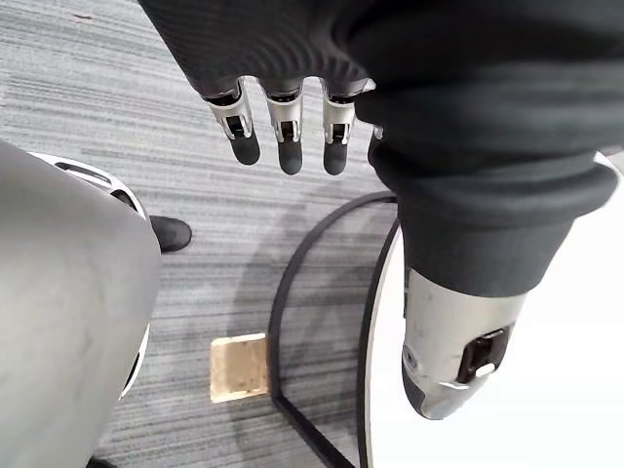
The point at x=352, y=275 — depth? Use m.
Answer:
0.653 m.
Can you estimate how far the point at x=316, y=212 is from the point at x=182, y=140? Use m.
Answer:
0.299 m.
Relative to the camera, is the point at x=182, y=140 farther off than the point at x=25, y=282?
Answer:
Yes.
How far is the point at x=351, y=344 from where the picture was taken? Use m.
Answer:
0.631 m.
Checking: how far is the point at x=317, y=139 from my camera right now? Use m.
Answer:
0.685 m.
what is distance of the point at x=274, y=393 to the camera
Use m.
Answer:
0.552 m.
